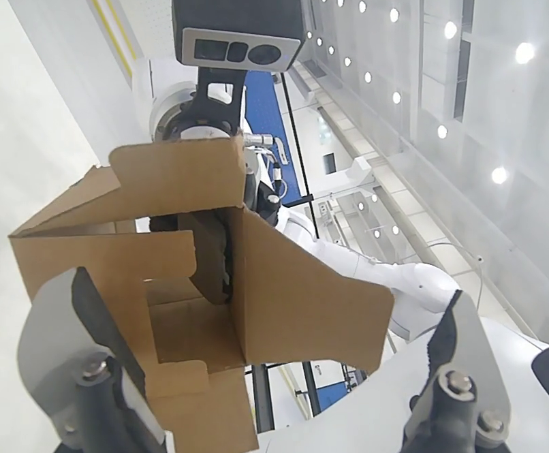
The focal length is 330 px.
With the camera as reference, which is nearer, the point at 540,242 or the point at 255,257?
the point at 255,257

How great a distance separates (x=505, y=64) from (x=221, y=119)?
16.491ft

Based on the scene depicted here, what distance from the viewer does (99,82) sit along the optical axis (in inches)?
85.33

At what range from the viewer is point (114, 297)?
0.125m

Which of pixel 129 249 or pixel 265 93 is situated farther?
pixel 265 93

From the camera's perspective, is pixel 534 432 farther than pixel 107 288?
Yes

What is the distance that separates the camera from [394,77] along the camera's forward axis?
5.930m

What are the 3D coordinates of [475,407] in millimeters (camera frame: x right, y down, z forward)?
(46, 41, 66)

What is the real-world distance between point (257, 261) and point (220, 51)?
0.405ft

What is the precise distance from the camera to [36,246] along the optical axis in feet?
0.371

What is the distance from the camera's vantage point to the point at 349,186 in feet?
21.413

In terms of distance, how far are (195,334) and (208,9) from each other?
0.161 m

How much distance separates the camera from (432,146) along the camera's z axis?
5509 mm

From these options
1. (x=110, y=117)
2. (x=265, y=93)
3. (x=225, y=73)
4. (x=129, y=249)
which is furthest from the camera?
(x=265, y=93)

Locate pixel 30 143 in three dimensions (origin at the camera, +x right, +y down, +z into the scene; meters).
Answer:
(-0.317, -0.109, 0.439)

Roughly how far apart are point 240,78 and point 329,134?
694.0 centimetres

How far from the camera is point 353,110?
23.223ft

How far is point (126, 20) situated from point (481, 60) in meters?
4.150

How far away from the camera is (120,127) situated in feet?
7.481

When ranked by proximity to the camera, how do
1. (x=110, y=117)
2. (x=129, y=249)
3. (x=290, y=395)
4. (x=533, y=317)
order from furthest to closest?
(x=533, y=317) → (x=290, y=395) → (x=110, y=117) → (x=129, y=249)

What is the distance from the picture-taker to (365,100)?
22.619ft

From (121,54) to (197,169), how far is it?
2991 mm

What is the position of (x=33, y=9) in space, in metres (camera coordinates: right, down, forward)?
(-1.167, -1.050, 1.663)
